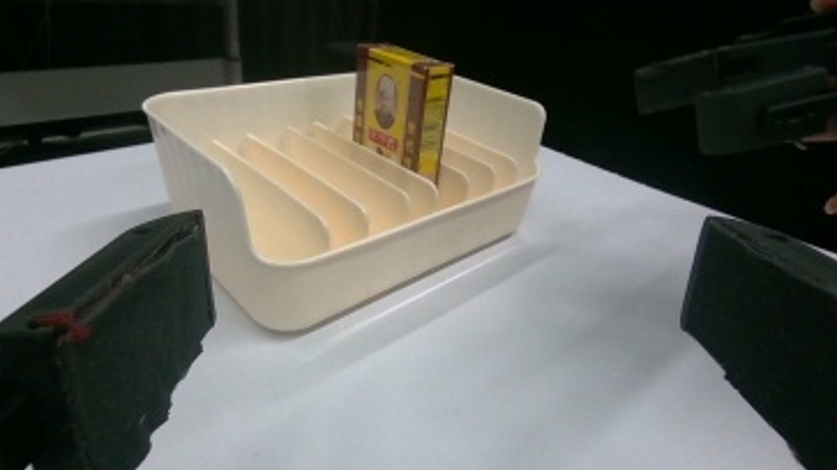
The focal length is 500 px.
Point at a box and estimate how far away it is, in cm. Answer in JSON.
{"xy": [402, 79], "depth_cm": 28.3}
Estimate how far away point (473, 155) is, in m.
0.35
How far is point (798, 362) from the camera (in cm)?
6.6
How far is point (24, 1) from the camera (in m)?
1.52
